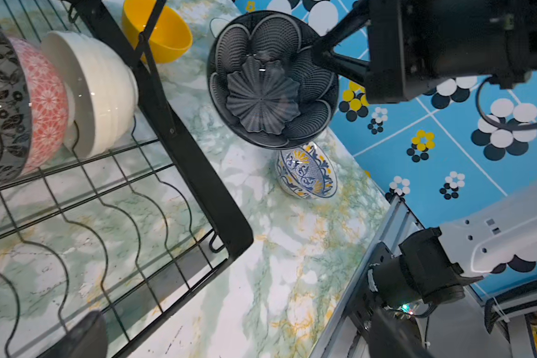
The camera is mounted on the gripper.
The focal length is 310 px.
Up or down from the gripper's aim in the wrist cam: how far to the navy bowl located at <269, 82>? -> 0.8 cm up
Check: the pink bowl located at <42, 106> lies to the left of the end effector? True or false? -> true
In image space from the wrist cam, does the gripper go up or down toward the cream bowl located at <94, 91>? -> up
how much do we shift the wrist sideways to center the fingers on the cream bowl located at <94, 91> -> 11.7 cm left
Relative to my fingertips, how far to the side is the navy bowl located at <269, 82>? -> 3.6 cm right
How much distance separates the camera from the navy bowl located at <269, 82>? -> approximately 30.1 cm
